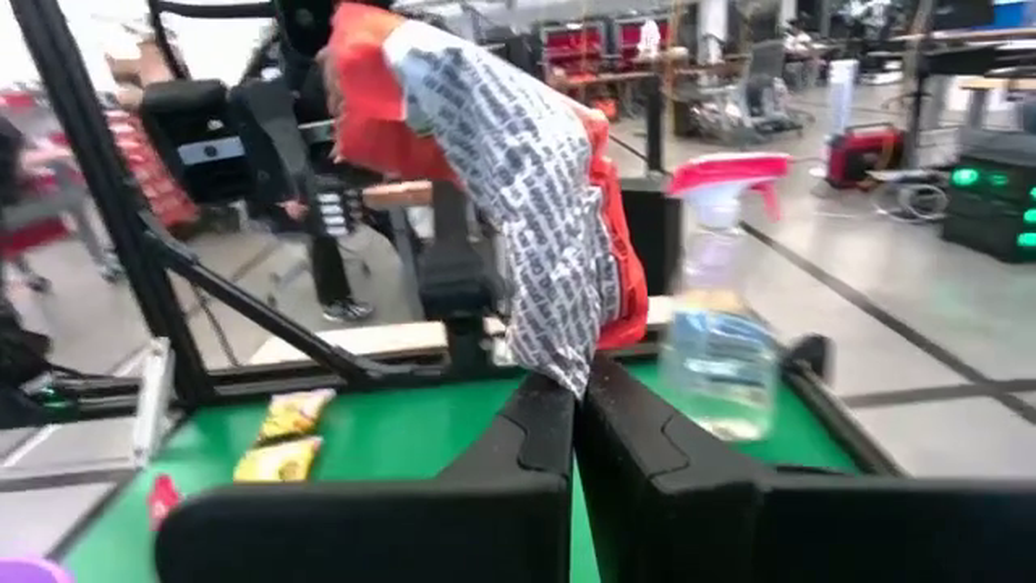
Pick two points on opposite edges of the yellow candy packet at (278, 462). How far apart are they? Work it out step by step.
True size: about 7.6 cm
Opposite edges: (235, 470), (314, 457)
Size in the image = sqrt((314 - 235)^2 + (470 - 457)^2) = 80 px
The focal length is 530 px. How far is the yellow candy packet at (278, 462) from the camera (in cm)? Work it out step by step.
Depth = focal length * true size / size in the image = 530 * 7.6 / 80 = 50.4 cm
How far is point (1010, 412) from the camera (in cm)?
166.2
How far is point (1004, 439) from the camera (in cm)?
156.0
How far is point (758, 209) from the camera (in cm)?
380.9
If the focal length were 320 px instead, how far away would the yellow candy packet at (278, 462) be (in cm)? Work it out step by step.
Depth = focal length * true size / size in the image = 320 * 7.6 / 80 = 30.4 cm
